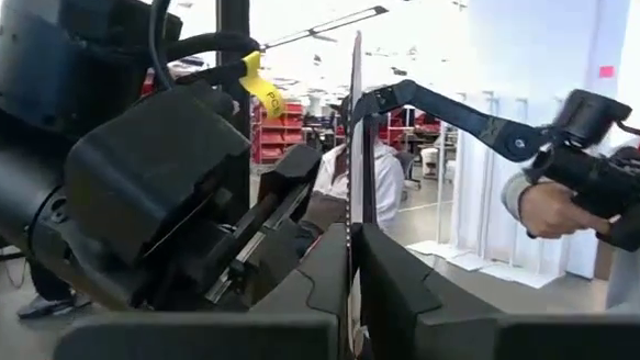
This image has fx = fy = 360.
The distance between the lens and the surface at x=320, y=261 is 7.7 centimetres.
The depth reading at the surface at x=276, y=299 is 6.2 centimetres.
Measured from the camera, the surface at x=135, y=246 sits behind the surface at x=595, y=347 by 9.2 centimetres.
